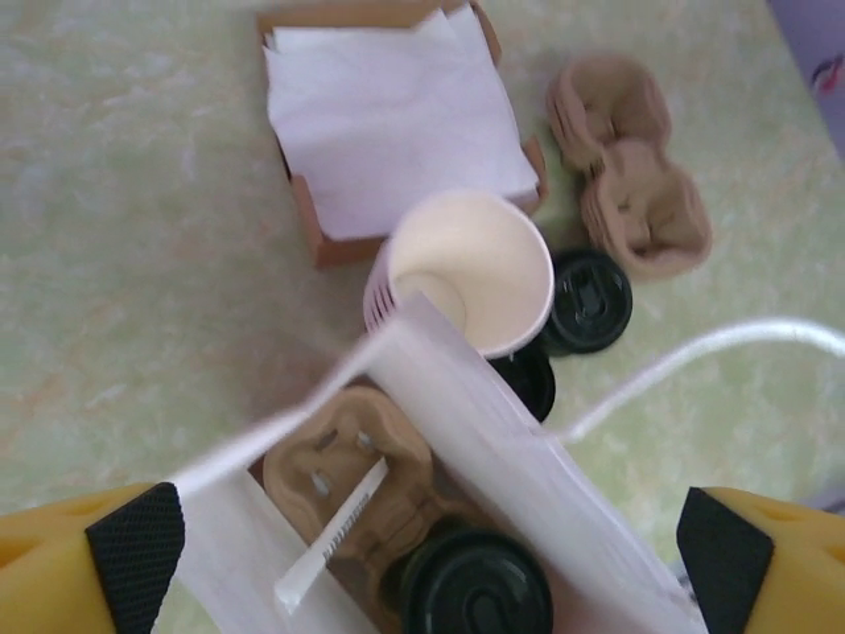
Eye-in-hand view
### Distance from the jaw tips to the brown carrier at (350, 456) along the approach axis in inches? Answer in JSON.
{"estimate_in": 8.9}

### Lining up with the round black lid at (475, 588) — what's the left/right and up/down move for the gripper in inches? Answer in JSON. Positive means left and up.
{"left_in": -1.1, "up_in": -7.9}

### Exercise: find the lateral displacement from the fingertips to the white paper strip at (330, 535). [inches] Answer in JSON. Count left as positive.
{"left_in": 1.9}

### Gripper needs to go left or right to reach the brown carrier at (350, 456)? Answer in JSON.
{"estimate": "left"}

### Determine if the end effector, advanced 1.9 inches along its pointing direction, would still be short of the round black lid at (475, 588). Answer in JSON.
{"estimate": true}

### Self-check: in my camera frame, up or down to aim at the white paper strip at (330, 535)? Answer in JSON.
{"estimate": "down"}

### How far away along the pointing direction is the white paper strip at (330, 535) from the gripper fingertips in inches? Answer in JSON.
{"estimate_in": 4.1}

